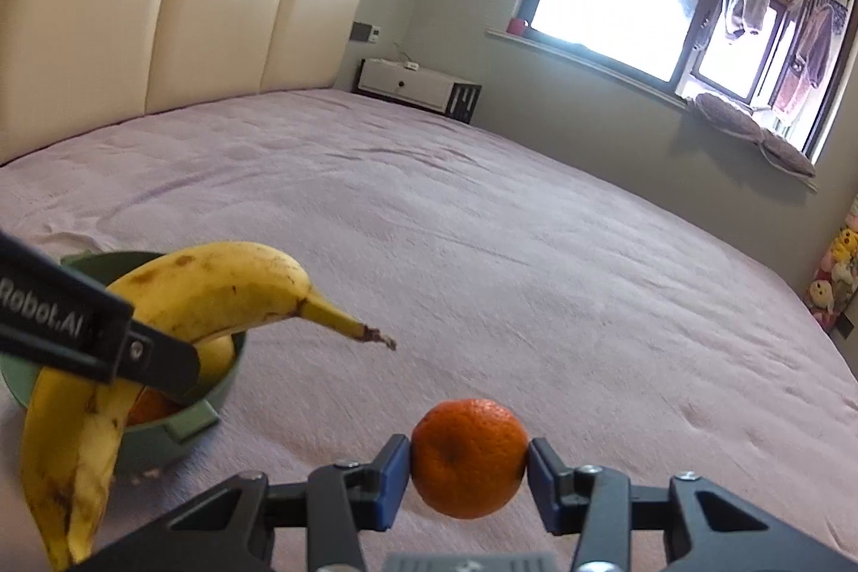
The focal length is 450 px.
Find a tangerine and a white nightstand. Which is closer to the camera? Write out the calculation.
Tangerine: pixel (469, 458), depth ≈ 12.8 cm
White nightstand: pixel (417, 87), depth ≈ 172.4 cm
Compare the depths: 12.8 < 172.4
Closer: tangerine
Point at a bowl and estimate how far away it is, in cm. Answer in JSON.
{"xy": [224, 385], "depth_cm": 24.3}
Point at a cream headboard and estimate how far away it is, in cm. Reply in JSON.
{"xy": [149, 43], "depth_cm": 67.0}
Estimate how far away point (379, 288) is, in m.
0.497
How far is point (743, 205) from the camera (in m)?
1.877
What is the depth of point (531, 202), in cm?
92.2
